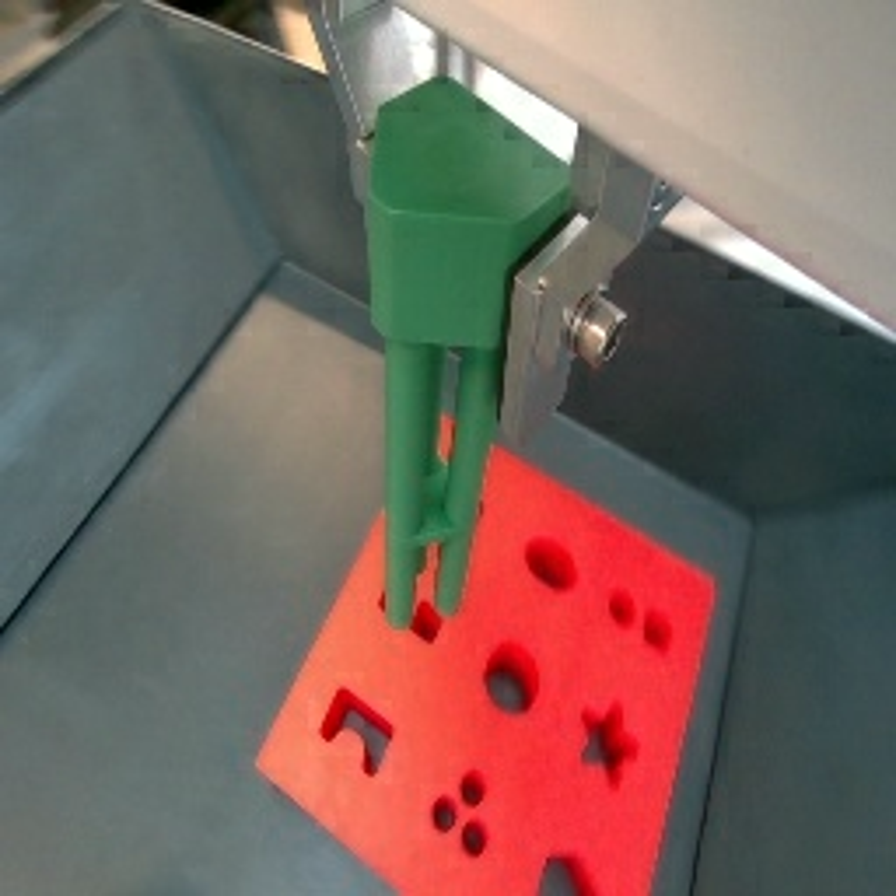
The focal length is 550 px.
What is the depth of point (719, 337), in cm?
40.7
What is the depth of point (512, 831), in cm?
32.2
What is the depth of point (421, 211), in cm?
11.0
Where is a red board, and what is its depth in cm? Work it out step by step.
Pixel: (547, 719)
Edge pixels: (335, 611), (671, 783)
Size in pixels = √((671 - 335)² + (783 - 611)²) = 377 px
Real size ≈ 22.9 cm
Depth = focal length · real size / size in pixels = 550 · 22.9 / 377 = 33.4 cm
